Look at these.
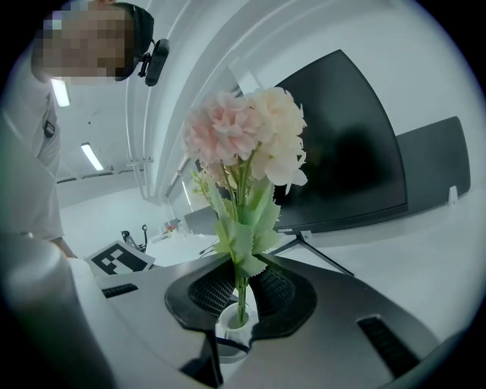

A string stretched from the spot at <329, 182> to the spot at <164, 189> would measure 338.4 cm.
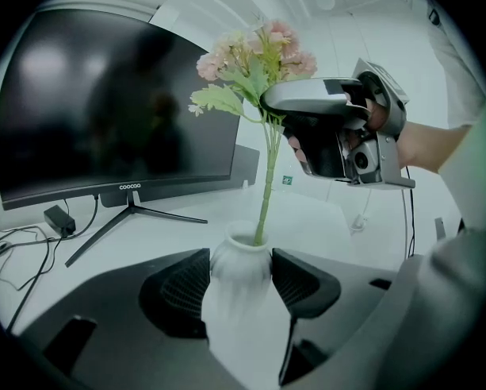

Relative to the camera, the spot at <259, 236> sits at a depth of 9.3 cm.
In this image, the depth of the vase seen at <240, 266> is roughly 7.8 cm.
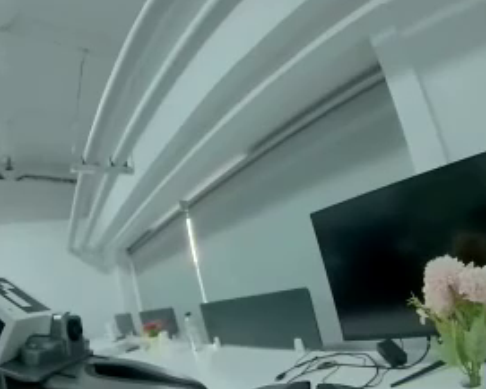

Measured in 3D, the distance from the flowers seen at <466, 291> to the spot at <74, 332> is 41.1 cm.
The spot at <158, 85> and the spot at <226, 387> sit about 130.6 cm from each other.
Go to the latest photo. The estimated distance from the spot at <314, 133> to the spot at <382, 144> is 35.9 cm.
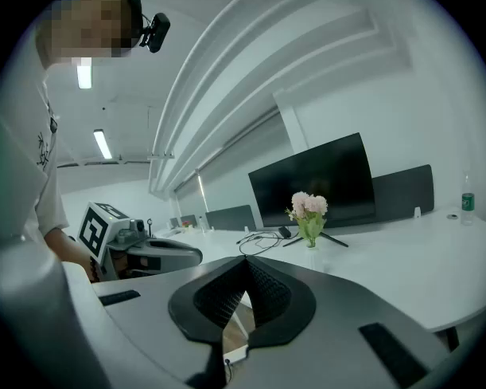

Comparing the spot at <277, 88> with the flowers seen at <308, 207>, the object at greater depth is the spot at <277, 88>.
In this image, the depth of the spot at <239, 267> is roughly 9.1 cm.
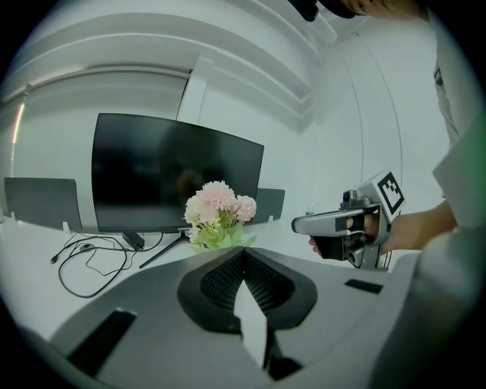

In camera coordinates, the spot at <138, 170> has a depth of 25.9 cm.
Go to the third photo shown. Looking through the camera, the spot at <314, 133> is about 125.7 cm away.
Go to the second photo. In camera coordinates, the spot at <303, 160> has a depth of 12.8 cm.
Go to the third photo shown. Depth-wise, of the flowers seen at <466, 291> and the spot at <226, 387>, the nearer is the flowers seen at <466, 291>.
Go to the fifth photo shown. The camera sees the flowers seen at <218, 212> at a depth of 19.1 cm.
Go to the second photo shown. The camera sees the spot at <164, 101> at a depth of 18.2 cm.
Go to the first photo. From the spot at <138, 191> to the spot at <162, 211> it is 111.0 cm.
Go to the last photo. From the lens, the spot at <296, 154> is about 98.6 cm away.
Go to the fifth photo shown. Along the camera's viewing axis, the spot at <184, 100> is 44.5 cm out.
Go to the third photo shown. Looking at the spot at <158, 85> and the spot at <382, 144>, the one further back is the spot at <158, 85>.
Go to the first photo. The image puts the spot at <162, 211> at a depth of 310.0 cm.
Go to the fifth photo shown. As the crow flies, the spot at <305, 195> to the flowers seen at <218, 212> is 104.1 cm.
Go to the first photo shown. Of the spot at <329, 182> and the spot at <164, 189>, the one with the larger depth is the spot at <164, 189>.
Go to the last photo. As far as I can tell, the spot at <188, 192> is 36.0 cm from the camera.
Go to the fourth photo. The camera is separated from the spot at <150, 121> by 193.4 cm.
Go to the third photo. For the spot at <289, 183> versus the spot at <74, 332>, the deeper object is the spot at <289, 183>.
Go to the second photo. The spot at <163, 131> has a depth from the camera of 21.0 cm.
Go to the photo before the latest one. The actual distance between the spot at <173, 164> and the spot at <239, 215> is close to 176.1 cm.
